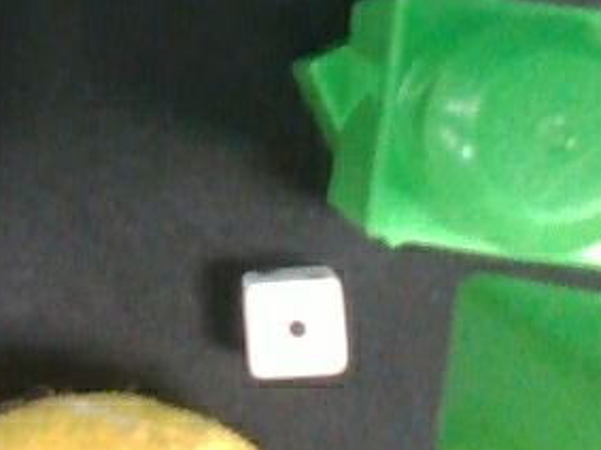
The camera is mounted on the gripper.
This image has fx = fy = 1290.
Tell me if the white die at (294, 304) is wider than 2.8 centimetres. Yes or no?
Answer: no
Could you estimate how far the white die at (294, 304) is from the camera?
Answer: about 21.8 centimetres
